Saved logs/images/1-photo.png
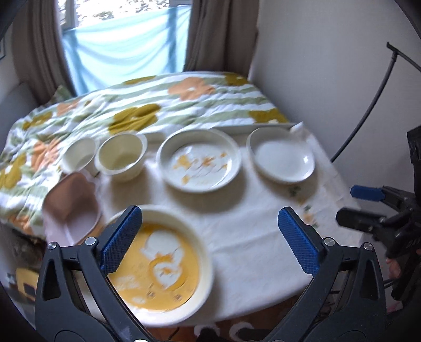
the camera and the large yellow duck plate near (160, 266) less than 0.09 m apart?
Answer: No
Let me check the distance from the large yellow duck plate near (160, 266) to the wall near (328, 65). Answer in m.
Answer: 0.974 m
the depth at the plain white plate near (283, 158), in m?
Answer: 0.383 m
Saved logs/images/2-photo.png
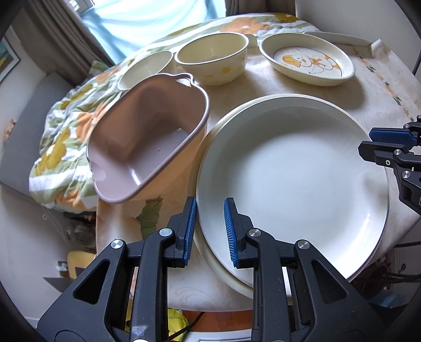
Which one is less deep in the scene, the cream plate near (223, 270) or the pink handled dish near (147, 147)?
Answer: The cream plate
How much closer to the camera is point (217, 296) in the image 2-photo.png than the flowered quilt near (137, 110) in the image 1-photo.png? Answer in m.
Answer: 0.653 m
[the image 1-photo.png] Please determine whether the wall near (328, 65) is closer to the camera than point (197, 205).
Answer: No
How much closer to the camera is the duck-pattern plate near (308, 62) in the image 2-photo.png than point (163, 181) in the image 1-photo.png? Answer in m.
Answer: 0.105 m
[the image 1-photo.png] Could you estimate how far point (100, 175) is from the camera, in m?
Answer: 0.308 m
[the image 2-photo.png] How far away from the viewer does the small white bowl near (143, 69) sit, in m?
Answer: 0.261 m
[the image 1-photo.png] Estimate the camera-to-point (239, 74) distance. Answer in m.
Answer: 1.229 m
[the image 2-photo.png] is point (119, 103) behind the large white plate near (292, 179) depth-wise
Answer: Yes
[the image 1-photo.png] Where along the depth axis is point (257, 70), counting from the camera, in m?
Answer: 1.165 m
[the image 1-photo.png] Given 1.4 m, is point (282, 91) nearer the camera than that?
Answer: Yes
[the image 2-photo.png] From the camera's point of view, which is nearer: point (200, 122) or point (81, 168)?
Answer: Point (200, 122)
